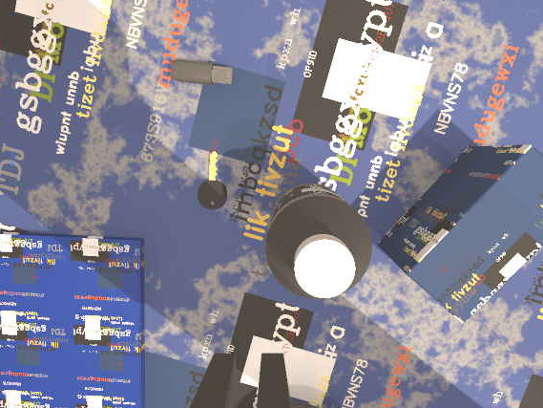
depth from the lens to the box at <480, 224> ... 24cm
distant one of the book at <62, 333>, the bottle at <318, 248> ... the book
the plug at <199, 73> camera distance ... 30cm
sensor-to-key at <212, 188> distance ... 32cm
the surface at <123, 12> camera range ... 31cm
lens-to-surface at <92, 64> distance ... 32cm
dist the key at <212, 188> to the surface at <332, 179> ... 10cm
